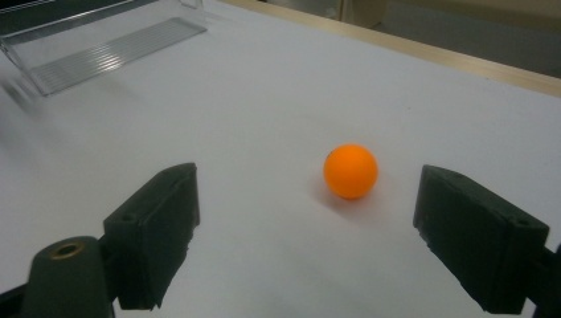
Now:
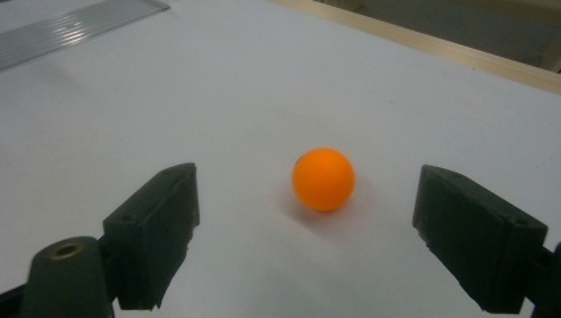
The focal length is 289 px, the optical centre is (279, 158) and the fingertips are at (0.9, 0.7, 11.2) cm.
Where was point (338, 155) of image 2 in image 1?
[363, 150]
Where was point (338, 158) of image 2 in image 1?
[363, 153]
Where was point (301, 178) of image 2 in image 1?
[331, 169]
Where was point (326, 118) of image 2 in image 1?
[350, 123]
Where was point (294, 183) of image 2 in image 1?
[325, 174]
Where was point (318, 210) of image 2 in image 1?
[345, 197]
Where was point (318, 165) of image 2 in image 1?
[346, 158]
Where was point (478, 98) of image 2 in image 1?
[491, 104]
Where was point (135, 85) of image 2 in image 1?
[181, 96]
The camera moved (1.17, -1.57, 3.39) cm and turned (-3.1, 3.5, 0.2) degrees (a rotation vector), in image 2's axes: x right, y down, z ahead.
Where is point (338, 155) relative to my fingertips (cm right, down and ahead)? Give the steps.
In image 1: (363, 150)
Lens distortion: small
With the camera's turn undone = (363, 150) rotated by (3.1, -3.5, -0.2) degrees = (344, 134)
Disparity in y = 134 − 155 = -21 px
Pixels from centre = 134 − 158 = -24 px
Depth = (focal length × move down − pixels from centre × move ahead) ÷ disparity = (289 × (-1.57) − (-24) × 3.39) ÷ (-21) = (-453.73 − (-81.36)) ÷ (-21) = -372.37 ÷ (-21) = 17.7 cm
Right of the camera = (x − centre x) × depth ÷ focal length = (338 − 279) × 17.7 ÷ 289 = 3.6 cm
Down from the camera = (y − centre y) × depth ÷ focal length = (155 − 158) × 17.7 ÷ 289 = -0.2 cm
Offset = (right, down, depth) − fingertips = (3.6, -0.2, 17.7) − (0.9, 0.7, 11.2) = (2.7, -0.9, 6.5) cm
Is that point where the fingertips would close? no
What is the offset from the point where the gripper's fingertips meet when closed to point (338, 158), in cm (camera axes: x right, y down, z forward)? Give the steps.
In image 1: (363, 153)
Lens distortion: small
With the camera's turn undone = (363, 153) rotated by (3.1, -3.5, -0.2) degrees = (344, 137)
Disparity in y = 137 − 158 = -21 px
Pixels from centre = 137 − 158 = -21 px
Depth = (focal length × move down − pixels from centre × move ahead) ÷ disparity = (289 × (-1.57) − (-21) × 3.39) ÷ (-21) = (-453.73 − (-71.19)) ÷ (-21) = -382.54 ÷ (-21) = 18.2 cm
Right of the camera = (x − centre x) × depth ÷ focal length = (338 − 279) × 18.2 ÷ 289 = 3.7 cm
Down from the camera = (y − centre y) × depth ÷ focal length = (158 − 158) × 18.2 ÷ 289 = 0.0 cm
Offset = (right, down, depth) − fingertips = (3.7, 0.0, 18.2) − (0.9, 0.7, 11.2) = (2.8, -0.7, 7.0) cm
Is that point where the fingertips would close? no
